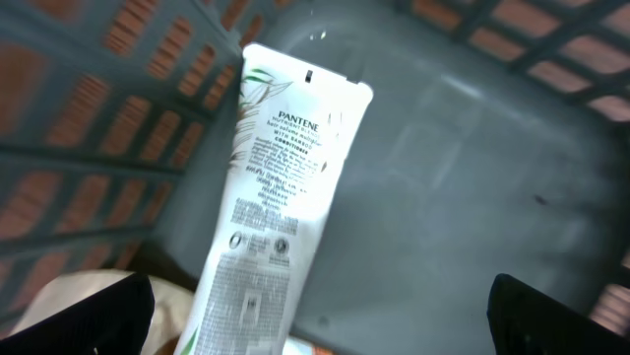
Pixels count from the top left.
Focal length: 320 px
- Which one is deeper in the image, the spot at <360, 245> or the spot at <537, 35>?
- the spot at <360, 245>
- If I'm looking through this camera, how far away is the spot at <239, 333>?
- about 5.6 in
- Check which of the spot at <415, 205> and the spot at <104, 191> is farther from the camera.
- the spot at <415, 205>
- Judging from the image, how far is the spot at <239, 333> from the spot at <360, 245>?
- about 3.6 in
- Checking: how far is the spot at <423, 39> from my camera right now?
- about 7.2 in
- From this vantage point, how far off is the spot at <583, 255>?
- about 7.2 in
